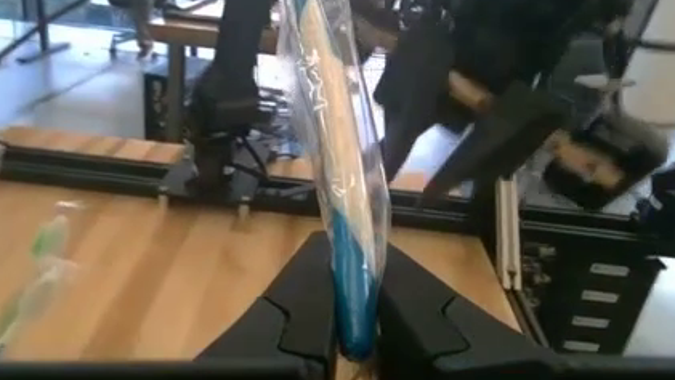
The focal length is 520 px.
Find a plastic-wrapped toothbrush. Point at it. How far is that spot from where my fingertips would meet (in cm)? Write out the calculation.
Where the fingertips would meet: pixel (346, 244), depth: about 11.0 cm
Plastic-wrapped toothbrush: pixel (332, 109), depth: about 9.8 cm
Forward = object depth - fingertip depth = 9.8 - 11.0 = -1.2 cm
Right of the fingertips: about -0.4 cm
Down from the fingertips: about -2.7 cm
Total distance = sqrt(forward^2 + right^2 + down^2) = sqrt((-1.2)^2 + (-0.4)^2 + (-2.7)^2) = 3.0 cm
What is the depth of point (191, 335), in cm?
47.1
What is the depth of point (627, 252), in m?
0.665
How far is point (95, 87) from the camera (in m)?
3.764
